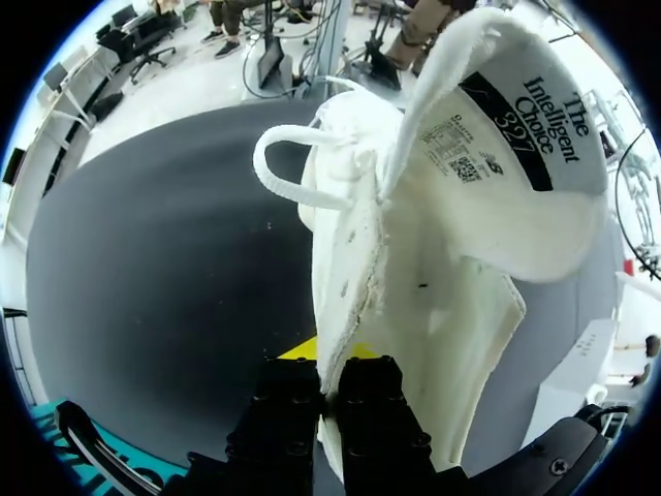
Compute the depth of the point at (287, 91) in camera coordinates. No need to be exact. 0.71 m
What's the range from the camera to the point at (175, 243)? No need to be exact. 0.15 m
From where this photo was taken, how far away is the point at (249, 313)? No need to be exact. 0.15 m
Looking at this photo, what's the depth of the point at (195, 336)? No need to be exact. 0.14 m
Find out if the point at (226, 303) is farther than 0.087 m from the camera
Reply YES or NO. YES
distance from camera to the point at (211, 361)? No need to be exact. 0.13 m
How far does the camera sit from the point at (150, 288)? No need to be exact. 0.14 m
